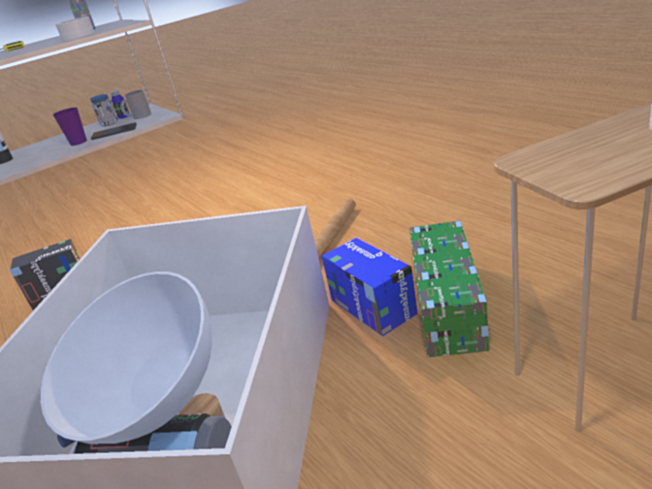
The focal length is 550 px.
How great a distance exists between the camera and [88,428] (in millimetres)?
543

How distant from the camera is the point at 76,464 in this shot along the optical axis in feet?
1.43

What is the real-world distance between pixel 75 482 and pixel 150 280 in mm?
221

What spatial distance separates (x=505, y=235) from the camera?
0.90 meters

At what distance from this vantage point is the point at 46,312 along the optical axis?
656 millimetres

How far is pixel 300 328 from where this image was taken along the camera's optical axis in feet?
2.12

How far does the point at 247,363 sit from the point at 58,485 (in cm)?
31.7

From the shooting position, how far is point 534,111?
1360 millimetres

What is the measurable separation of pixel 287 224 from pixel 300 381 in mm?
230

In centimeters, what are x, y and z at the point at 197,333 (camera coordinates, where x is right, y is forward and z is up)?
(-14.0, 59.9, -9.7)

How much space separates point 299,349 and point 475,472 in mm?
226

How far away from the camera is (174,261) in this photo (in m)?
0.81

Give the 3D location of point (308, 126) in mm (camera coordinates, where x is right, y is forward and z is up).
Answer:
(-52, 1594, 341)

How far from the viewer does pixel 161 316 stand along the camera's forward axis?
24.59 inches

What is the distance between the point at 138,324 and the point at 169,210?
2.200 ft

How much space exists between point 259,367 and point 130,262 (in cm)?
41.4

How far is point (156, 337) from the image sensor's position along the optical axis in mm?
627

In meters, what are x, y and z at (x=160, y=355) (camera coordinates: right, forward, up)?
(-0.184, 0.614, -0.124)
